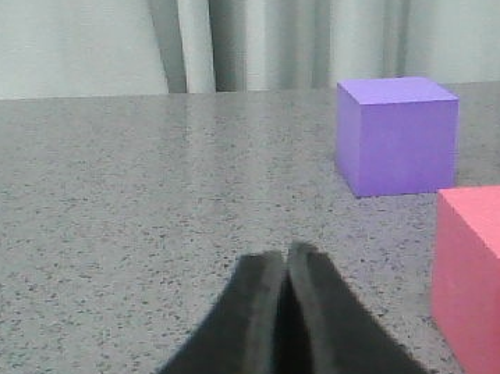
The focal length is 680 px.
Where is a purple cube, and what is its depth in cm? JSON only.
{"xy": [397, 123], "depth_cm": 40.2}
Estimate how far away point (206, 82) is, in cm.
65.9
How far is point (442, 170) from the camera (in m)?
0.417
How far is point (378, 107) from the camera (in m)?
0.397
